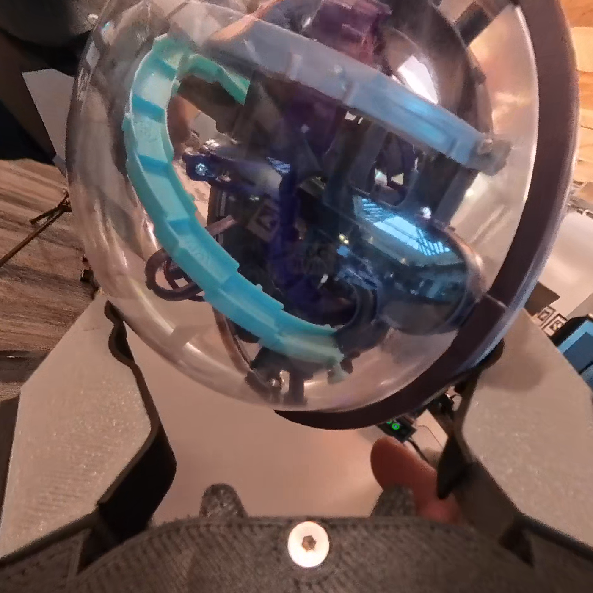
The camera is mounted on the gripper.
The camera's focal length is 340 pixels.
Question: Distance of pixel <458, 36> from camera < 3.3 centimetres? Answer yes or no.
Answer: no

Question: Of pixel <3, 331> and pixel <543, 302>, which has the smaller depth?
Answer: pixel <3, 331>

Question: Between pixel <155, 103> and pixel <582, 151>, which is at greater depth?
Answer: pixel <582, 151>

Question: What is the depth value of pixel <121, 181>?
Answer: 8.7 centimetres

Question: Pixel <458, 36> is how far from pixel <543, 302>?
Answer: 342.5 centimetres

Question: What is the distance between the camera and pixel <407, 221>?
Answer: 7.6 centimetres

